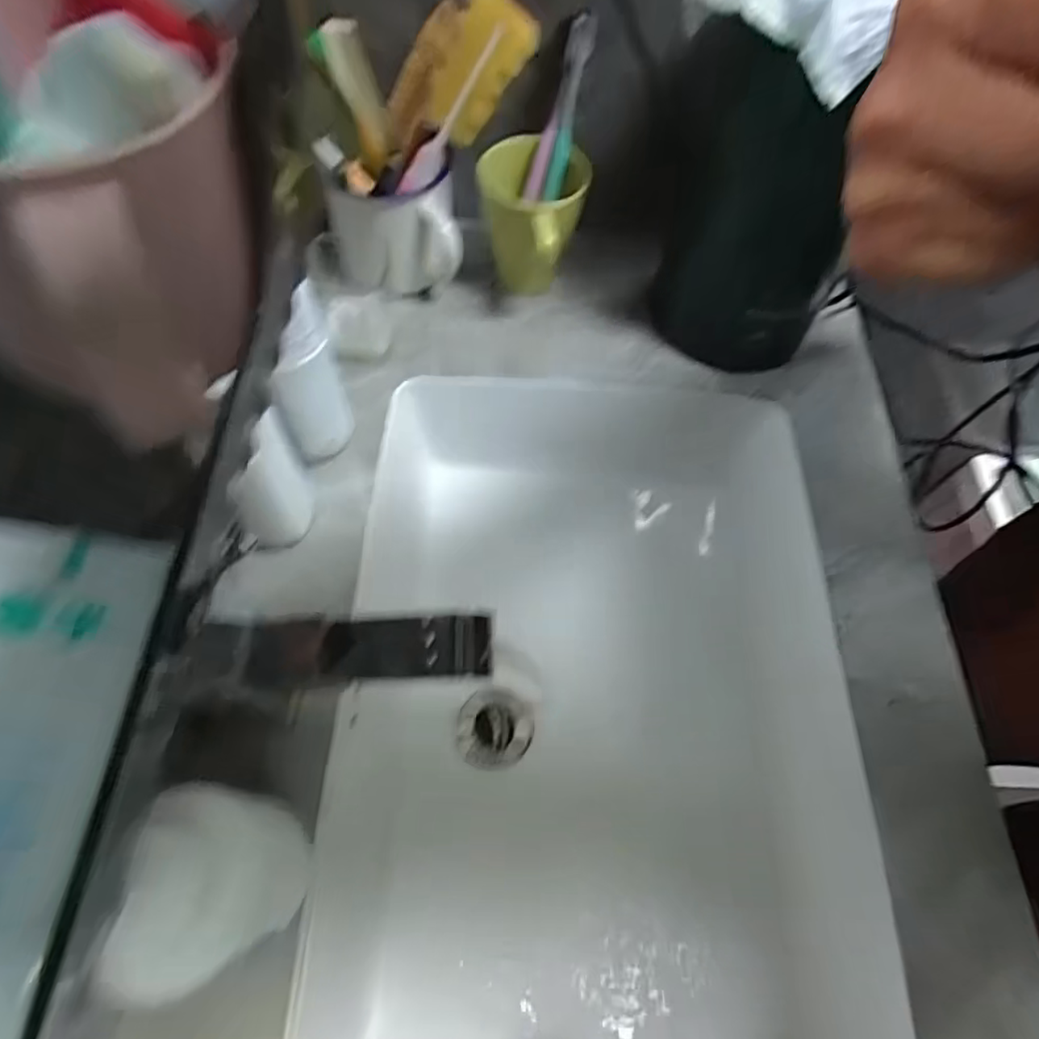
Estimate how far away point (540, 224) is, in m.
0.47
